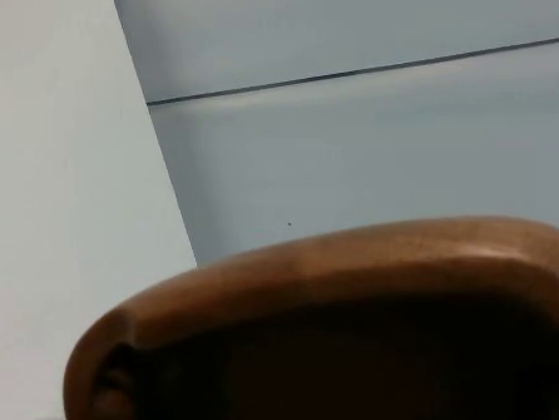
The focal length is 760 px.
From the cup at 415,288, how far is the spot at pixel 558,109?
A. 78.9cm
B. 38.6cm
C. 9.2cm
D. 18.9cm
B
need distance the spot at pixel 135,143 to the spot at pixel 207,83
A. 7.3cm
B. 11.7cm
A
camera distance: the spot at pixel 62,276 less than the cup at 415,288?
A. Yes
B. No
B
